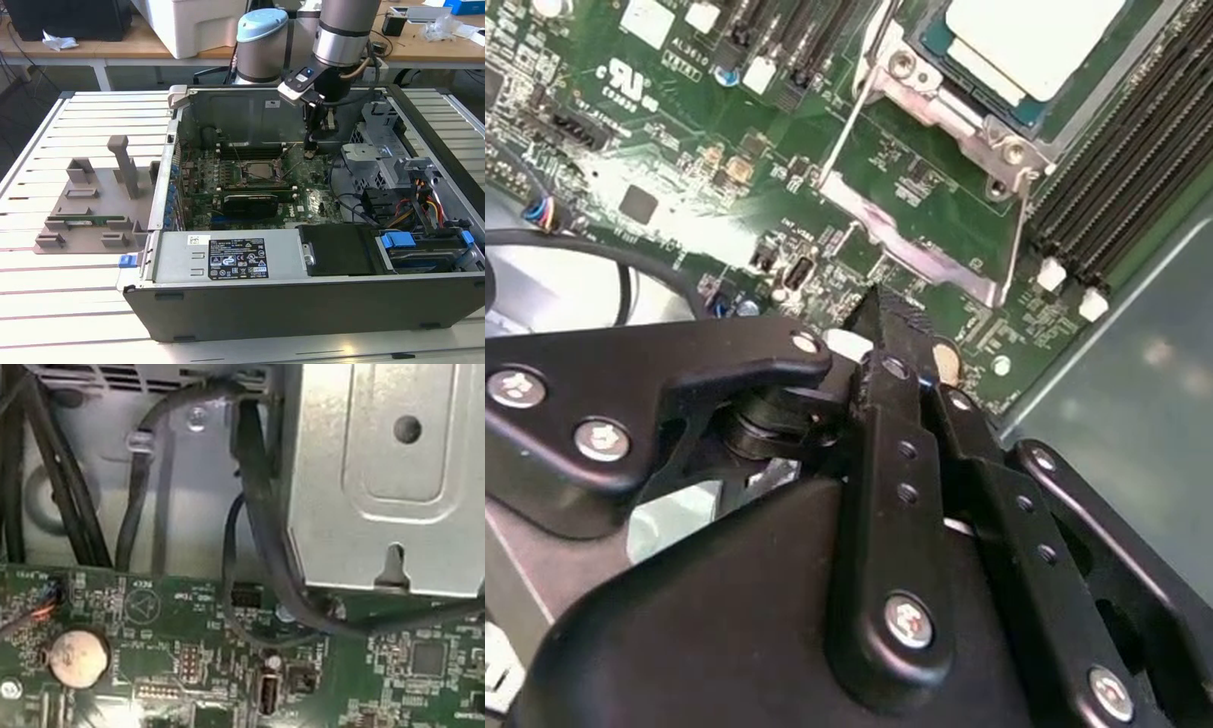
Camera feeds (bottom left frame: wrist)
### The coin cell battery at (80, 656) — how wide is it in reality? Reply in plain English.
The coin cell battery at (80, 656): about 2.3 cm.

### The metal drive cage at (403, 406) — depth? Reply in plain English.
Around 14.0 cm.

